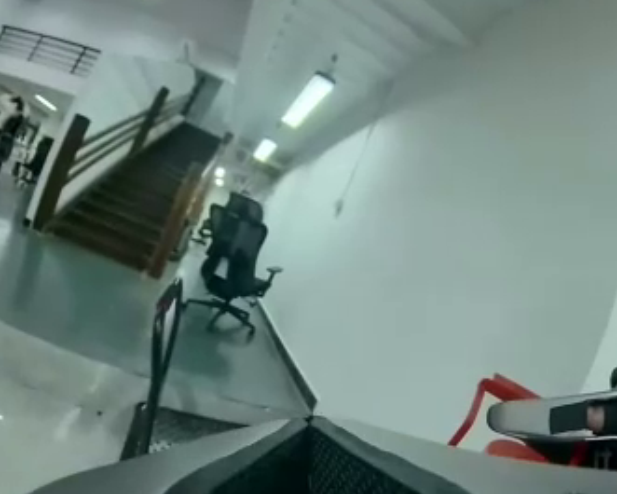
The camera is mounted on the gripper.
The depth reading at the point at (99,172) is 3.5 m.
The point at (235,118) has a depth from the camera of 4.5 m.
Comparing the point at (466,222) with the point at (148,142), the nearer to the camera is the point at (466,222).
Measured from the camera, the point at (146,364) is 1.2 m away.
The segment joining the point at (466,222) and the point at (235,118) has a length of 4.3 m.
